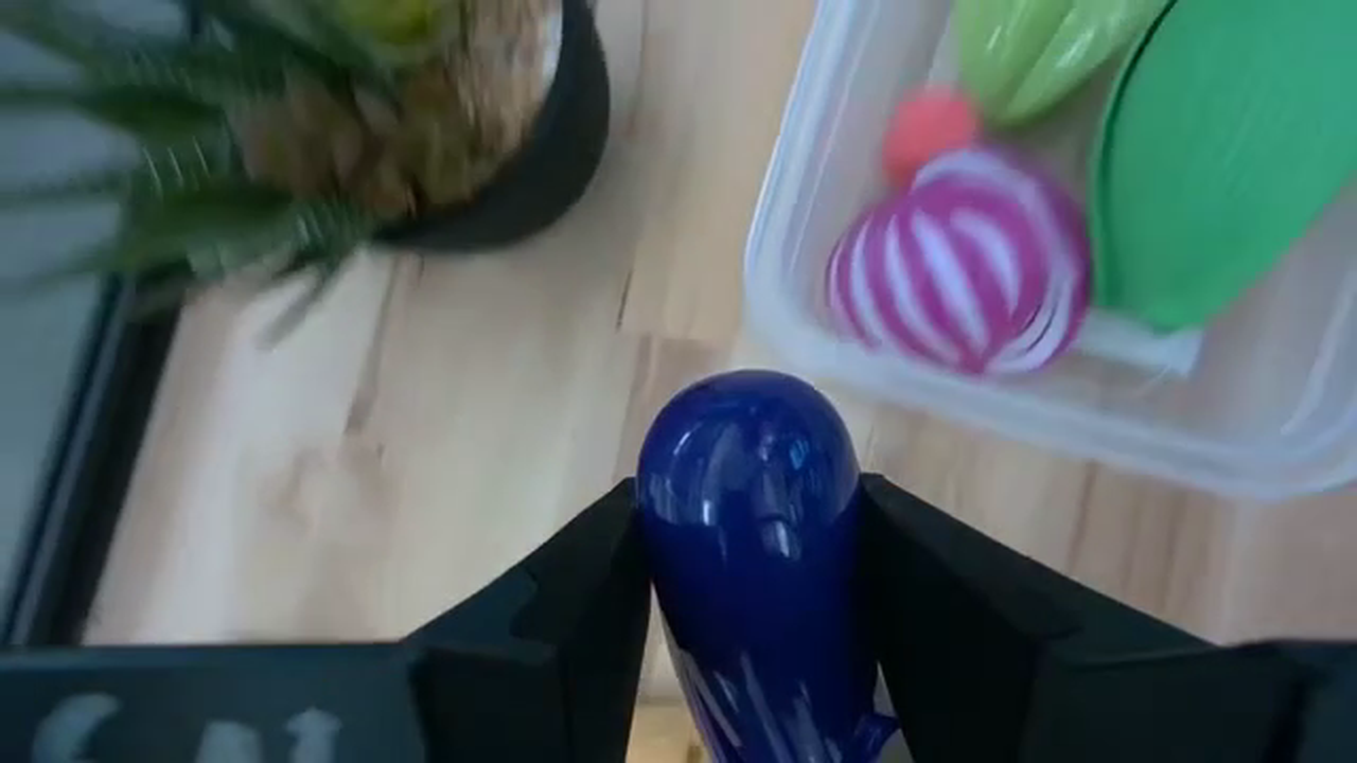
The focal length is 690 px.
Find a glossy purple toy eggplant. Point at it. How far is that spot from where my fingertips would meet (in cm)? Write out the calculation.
Where the fingertips would meet: at (749, 509), depth ~ 11.0 cm
Glossy purple toy eggplant: at (747, 475), depth ~ 8.7 cm
Ahead = object depth - fingertip depth = 8.7 - 11.0 = -2.3 cm
Right of the fingertips ~ -0.2 cm
Down from the fingertips ~ -0.8 cm
Distance = sqrt(ahead**2 + right**2 + down**2) = sqrt((-2.3)**2 + (-0.2)**2 + (-0.8)**2) = 2.4 cm
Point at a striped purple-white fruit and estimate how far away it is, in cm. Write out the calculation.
Pixel: (959, 263)
Edge pixels: (851, 226), (1089, 290)
Size in the image = sqrt((1089 - 851)**2 + (290 - 226)**2) = 246 px
Physical size ~ 5.2 cm
Depth = focal length * physical size / size in the image = 690 * 5.2 / 246 = 14.6 cm
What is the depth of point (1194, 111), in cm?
13.4
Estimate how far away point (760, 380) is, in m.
0.097
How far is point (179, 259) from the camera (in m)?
0.157
